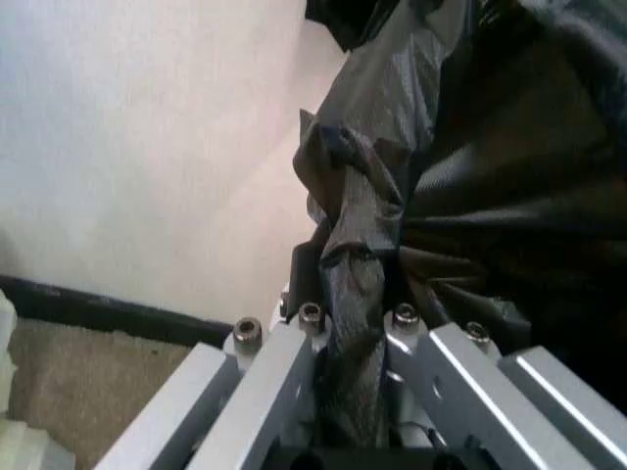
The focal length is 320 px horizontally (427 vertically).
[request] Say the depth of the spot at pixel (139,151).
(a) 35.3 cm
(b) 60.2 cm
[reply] a
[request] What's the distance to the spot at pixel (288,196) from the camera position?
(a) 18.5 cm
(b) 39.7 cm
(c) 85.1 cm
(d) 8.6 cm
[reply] b
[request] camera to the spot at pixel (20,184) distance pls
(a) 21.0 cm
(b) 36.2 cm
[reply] b
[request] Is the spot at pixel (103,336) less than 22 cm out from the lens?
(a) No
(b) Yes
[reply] a
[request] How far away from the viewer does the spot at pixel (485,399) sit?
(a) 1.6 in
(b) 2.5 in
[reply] b
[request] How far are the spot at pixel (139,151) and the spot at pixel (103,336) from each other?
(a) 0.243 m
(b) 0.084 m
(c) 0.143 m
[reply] a
